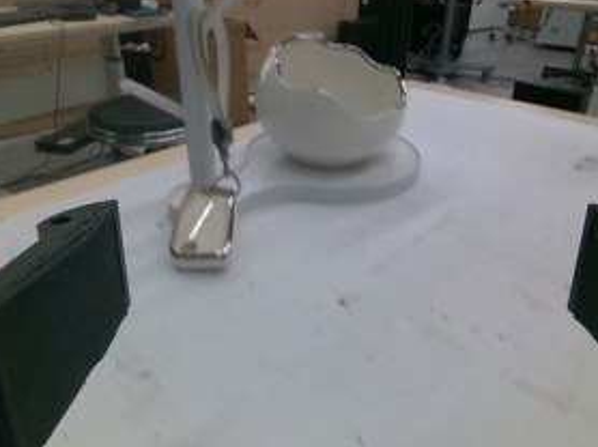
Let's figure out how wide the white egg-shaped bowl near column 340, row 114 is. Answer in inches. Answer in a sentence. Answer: Side to side, the width of the white egg-shaped bowl near column 340, row 114 is about 4.9 inches.
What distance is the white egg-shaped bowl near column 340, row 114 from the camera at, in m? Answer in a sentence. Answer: From where the picture was taken, the white egg-shaped bowl near column 340, row 114 is about 0.367 meters away.
